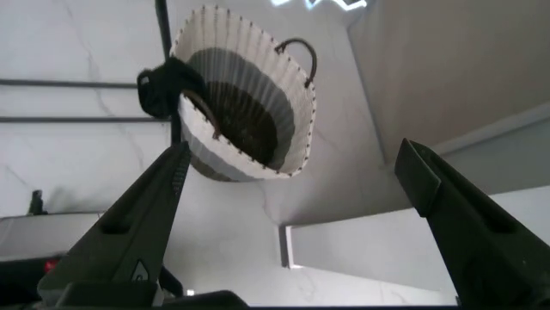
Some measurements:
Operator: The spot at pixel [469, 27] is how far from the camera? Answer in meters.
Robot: 0.96 meters
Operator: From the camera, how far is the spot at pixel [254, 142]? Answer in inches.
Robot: 44 inches
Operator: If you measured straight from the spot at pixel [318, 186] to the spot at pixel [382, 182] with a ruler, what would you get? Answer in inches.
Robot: 13 inches
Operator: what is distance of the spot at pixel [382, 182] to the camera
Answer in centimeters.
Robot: 129 centimeters
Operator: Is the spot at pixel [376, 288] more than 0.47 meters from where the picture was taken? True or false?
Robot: true
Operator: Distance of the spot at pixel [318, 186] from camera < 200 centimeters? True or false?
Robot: true
